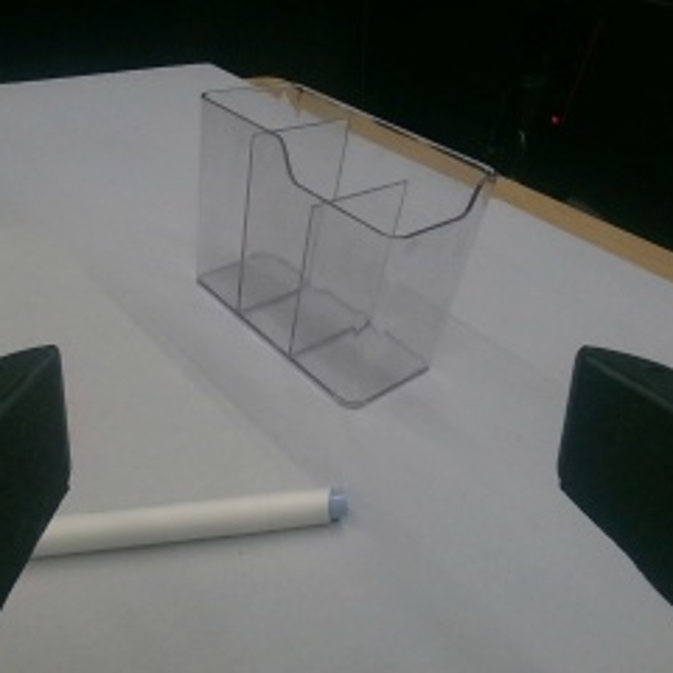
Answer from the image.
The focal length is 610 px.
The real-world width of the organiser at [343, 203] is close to 13 cm.
